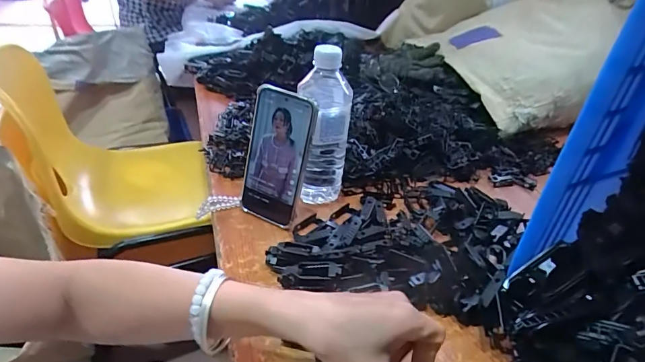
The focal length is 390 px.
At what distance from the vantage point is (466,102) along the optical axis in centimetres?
75.8

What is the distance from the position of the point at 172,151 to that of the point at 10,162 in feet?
1.217

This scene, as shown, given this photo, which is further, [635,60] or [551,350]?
[551,350]

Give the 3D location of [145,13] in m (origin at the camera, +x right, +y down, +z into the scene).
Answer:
(-0.609, -0.575, 1.339)

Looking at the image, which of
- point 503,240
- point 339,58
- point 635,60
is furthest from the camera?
point 503,240

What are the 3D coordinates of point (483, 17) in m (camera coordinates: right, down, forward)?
(0.366, -0.371, 0.885)

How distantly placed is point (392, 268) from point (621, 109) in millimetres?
248

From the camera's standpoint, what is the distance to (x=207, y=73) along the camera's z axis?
852mm

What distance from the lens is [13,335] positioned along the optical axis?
278mm

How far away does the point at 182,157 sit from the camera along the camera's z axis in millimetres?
886

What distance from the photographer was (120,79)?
1.048 m

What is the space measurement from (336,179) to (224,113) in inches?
11.59

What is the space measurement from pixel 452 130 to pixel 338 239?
0.319 meters

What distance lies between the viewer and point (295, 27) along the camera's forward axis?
0.934 meters

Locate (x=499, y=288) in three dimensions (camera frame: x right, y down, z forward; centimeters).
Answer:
(18.1, 10.9, 39.7)

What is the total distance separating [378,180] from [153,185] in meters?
0.519

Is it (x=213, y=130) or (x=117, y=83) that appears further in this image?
(x=117, y=83)

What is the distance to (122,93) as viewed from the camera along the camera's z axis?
1051 millimetres

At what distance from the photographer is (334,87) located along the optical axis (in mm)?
491

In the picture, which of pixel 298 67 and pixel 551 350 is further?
pixel 298 67

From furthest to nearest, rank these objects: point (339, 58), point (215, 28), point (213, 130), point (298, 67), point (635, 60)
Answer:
point (215, 28) → point (298, 67) → point (213, 130) → point (339, 58) → point (635, 60)

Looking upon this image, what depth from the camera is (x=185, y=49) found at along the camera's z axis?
98.6cm

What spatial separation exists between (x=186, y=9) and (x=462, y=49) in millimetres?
988
